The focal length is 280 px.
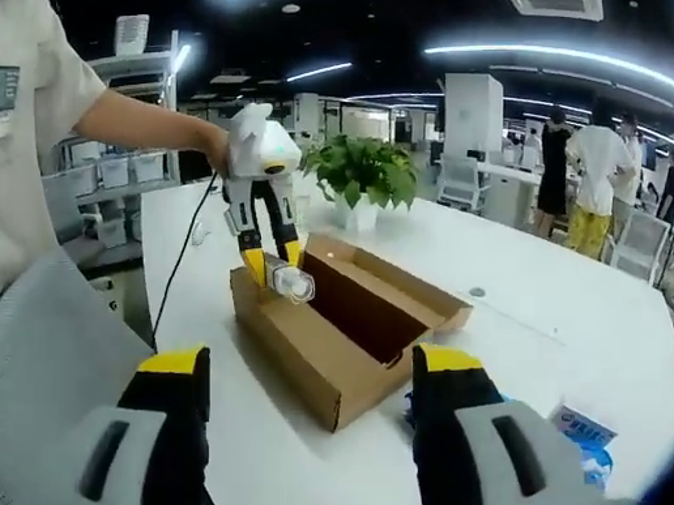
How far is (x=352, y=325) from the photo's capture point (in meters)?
0.445

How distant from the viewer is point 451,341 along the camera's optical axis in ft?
1.403

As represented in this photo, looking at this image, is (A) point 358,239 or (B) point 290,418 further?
(A) point 358,239

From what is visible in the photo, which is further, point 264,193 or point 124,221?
point 124,221

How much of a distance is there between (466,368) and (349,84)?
6.838 m

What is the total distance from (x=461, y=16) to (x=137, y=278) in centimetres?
465.3

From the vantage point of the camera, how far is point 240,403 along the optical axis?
302mm

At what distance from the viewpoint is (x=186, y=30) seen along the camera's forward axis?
2.499 m

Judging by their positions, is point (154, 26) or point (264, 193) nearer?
point (264, 193)

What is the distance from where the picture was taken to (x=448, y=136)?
5092mm

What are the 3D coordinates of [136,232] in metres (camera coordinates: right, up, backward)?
(-1.859, 0.148, -2.069)

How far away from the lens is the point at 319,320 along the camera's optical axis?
18.65 inches

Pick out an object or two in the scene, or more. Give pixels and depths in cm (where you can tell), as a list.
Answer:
- bottle (294, 286): 26.9 cm
- potted plant (362, 175): 76.3 cm
- box (340, 312): 46.5 cm
- tabletop (542, 298)

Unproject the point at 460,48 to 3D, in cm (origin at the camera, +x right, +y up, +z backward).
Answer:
(202.4, 304.1, -306.0)

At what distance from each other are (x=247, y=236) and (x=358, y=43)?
4.877 metres

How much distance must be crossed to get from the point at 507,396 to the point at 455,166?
9.710 ft

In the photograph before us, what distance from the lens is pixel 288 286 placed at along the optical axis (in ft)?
0.897

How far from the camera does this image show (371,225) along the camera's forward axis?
35.50 inches
